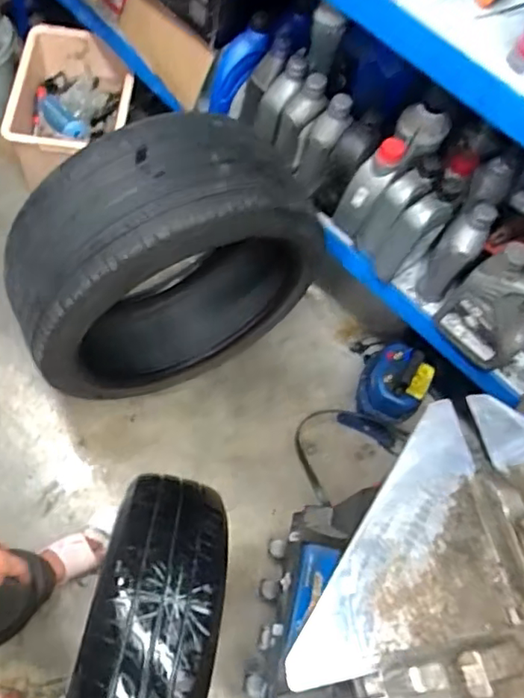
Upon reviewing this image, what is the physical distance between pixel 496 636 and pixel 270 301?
0.897 meters

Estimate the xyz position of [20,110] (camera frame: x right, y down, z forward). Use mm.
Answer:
(-695, -678, 1645)

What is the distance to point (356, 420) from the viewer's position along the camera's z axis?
1594 millimetres

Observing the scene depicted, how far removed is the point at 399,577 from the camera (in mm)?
721

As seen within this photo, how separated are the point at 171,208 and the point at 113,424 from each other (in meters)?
0.696

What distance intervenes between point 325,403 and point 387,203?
568 millimetres

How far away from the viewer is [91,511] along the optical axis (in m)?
1.350

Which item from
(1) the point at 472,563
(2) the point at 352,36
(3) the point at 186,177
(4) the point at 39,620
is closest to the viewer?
(1) the point at 472,563

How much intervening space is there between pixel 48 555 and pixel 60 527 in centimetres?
7.9

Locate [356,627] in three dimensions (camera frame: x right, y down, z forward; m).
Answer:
(0.106, 0.325, 0.686)

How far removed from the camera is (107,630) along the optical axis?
2.373 ft

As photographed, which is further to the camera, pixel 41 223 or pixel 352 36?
pixel 352 36

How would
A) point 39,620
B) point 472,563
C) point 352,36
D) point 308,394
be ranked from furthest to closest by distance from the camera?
point 308,394 > point 352,36 > point 39,620 > point 472,563

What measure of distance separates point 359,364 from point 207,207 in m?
0.834

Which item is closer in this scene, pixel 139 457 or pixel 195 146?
pixel 195 146

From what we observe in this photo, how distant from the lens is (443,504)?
2.555 ft

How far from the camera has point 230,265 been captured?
1.591m

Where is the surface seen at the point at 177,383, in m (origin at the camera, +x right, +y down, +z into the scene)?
(-0.228, 0.094, 1.521)

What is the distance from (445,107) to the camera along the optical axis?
128.4cm

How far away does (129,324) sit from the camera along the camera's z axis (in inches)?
62.14

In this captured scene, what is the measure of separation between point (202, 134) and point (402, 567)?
2.518 feet

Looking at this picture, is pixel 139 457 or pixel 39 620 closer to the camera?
pixel 39 620

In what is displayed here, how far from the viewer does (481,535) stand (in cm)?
76.3
